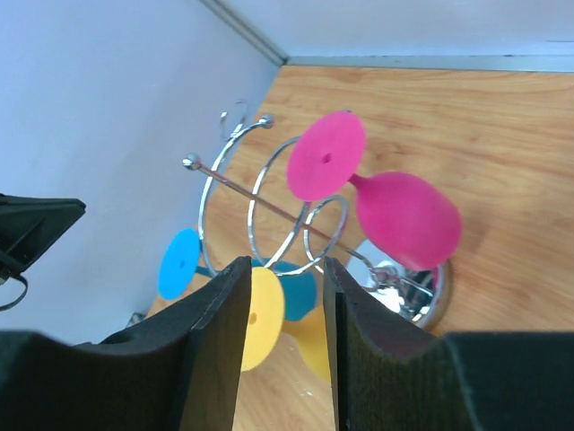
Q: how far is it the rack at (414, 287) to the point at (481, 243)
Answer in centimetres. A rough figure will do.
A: roughly 9 centimetres
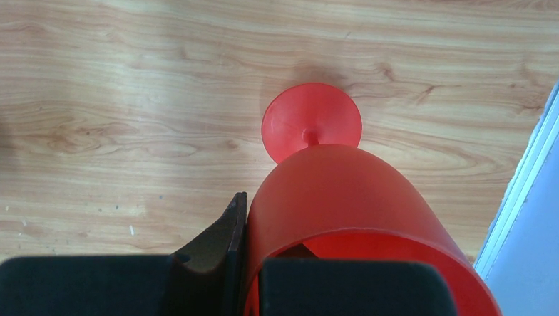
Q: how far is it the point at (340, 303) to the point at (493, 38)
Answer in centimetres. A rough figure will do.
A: roughly 28 centimetres
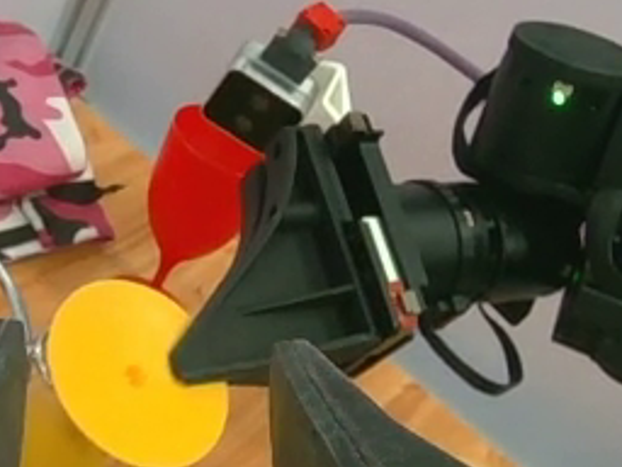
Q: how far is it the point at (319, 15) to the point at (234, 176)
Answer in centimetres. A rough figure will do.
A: roughly 21 centimetres
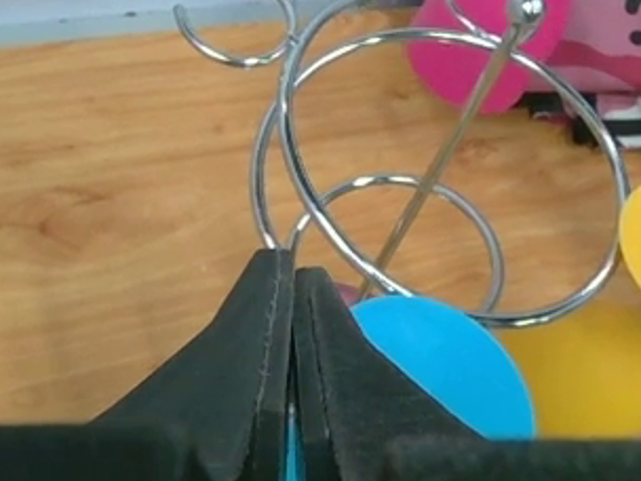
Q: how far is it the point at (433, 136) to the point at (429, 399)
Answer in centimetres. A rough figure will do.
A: roughly 60 centimetres
